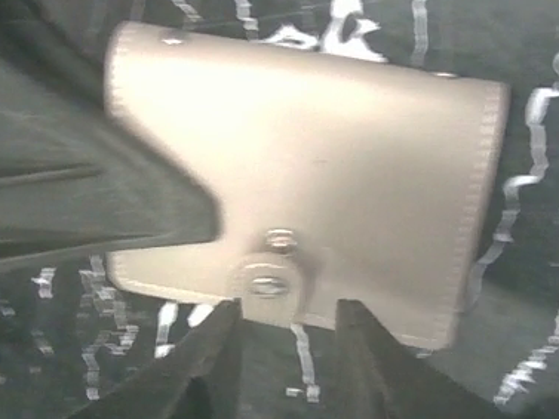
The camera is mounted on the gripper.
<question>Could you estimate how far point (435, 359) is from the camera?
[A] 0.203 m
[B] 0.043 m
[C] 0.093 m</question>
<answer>A</answer>
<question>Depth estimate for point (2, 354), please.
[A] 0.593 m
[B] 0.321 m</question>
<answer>B</answer>
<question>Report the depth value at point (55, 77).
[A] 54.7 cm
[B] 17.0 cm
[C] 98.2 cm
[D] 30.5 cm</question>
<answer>B</answer>
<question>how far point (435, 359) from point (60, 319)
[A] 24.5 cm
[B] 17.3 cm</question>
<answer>B</answer>
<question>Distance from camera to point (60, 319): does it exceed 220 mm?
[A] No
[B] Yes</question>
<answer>B</answer>
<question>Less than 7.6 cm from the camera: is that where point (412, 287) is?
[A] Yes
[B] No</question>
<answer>B</answer>
